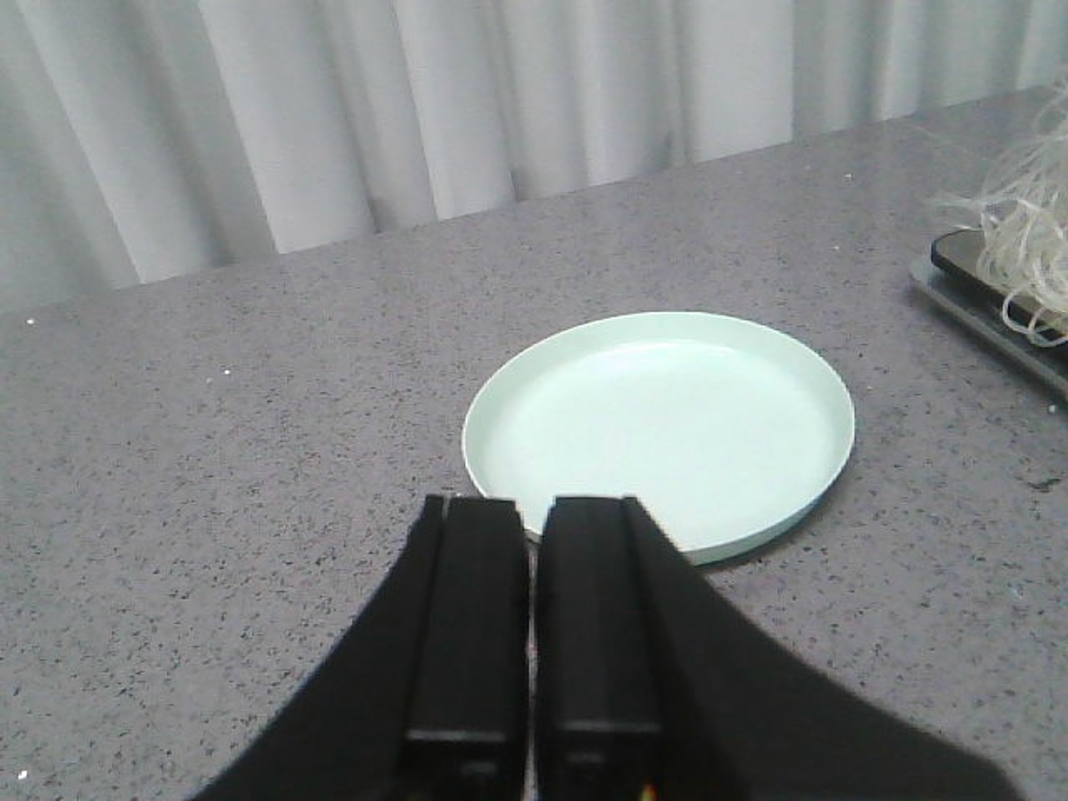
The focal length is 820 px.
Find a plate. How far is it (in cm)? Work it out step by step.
Location: (706, 416)
Edges: (472, 402), (844, 460)
Apparent span = √((844 - 472)² + (460 - 402)²) = 376 px
Physical span ≈ 18.1 cm
Distance = focal length · physical span / apparent span = 820 · 18.1 / 376 = 39.5 cm
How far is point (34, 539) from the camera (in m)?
0.42
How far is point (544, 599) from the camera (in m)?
0.10
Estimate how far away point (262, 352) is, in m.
0.55
